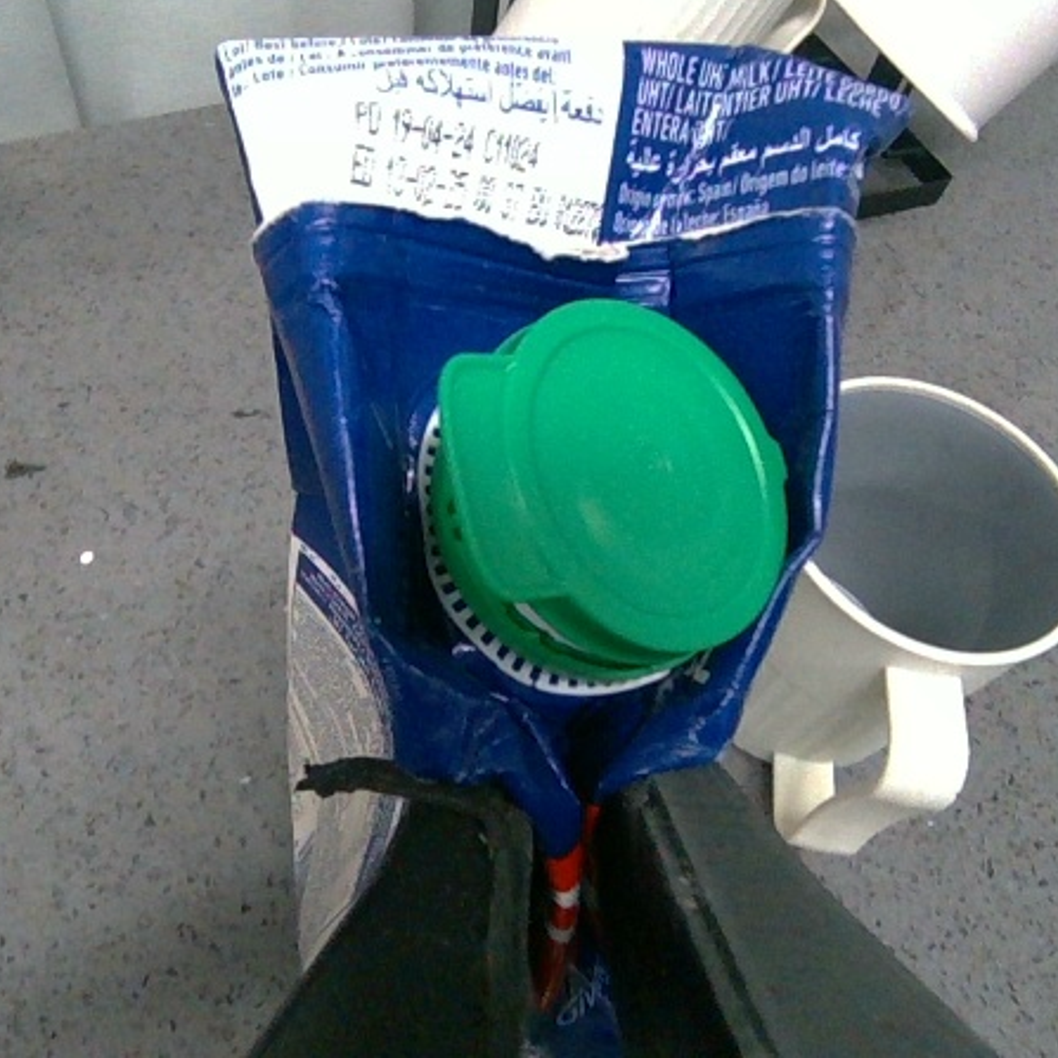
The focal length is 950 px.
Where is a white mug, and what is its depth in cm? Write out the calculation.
Pixel: (952, 571)
Edges: (858, 848), (991, 414)
Size in pixels = sqrt((991 - 858)**2 + (848 - 414)**2) = 454 px
Physical size ~ 11.8 cm
Distance from the camera = focal length * physical size / size in pixels = 950 * 11.8 / 454 = 24.7 cm
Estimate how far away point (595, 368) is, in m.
0.075
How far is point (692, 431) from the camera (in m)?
0.077
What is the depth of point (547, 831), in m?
0.075
